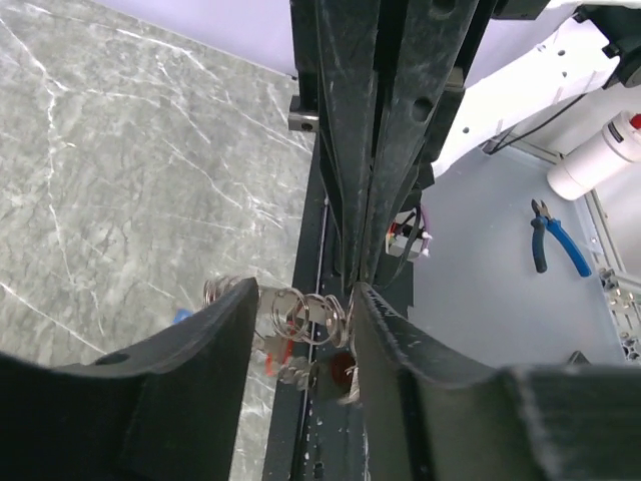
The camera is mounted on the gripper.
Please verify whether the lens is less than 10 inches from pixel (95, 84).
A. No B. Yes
A
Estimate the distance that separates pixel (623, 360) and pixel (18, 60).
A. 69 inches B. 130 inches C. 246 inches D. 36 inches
D
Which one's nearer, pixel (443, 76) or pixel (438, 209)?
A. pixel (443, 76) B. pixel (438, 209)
A
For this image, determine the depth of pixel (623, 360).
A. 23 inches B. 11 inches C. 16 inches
A
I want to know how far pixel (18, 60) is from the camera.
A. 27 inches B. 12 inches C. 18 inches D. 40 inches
C
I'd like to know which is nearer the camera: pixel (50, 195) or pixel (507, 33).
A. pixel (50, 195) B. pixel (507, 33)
A
